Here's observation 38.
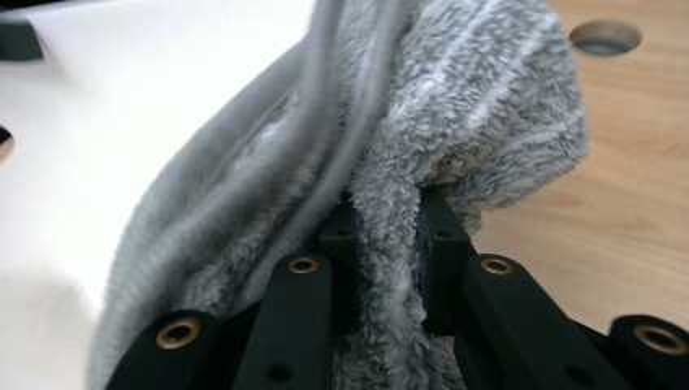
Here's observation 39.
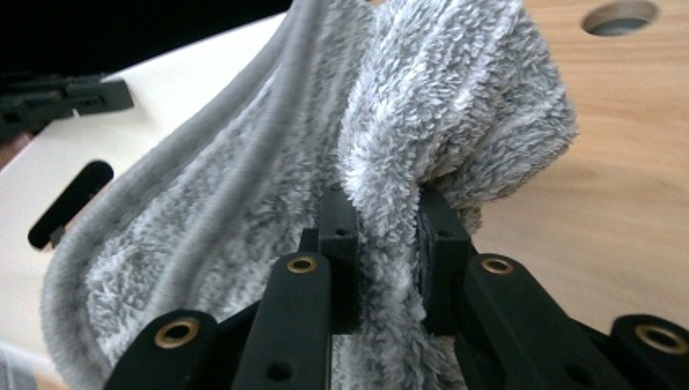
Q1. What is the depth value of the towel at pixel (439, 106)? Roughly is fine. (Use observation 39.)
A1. The distance between the lens and the towel at pixel (439, 106) is 9 centimeters.

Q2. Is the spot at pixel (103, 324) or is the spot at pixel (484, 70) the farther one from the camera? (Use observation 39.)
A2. Comparing the spot at pixel (103, 324) with the spot at pixel (484, 70), the object at greater depth is the spot at pixel (103, 324).

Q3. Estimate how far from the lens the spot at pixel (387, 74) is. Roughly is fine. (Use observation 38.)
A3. The depth of the spot at pixel (387, 74) is 9 centimeters.

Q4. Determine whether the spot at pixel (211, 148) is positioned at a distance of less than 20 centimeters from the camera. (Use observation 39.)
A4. Yes.

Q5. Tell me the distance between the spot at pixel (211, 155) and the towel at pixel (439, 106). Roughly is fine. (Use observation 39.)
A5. From the spot at pixel (211, 155) to the towel at pixel (439, 106) it is 9 centimeters.

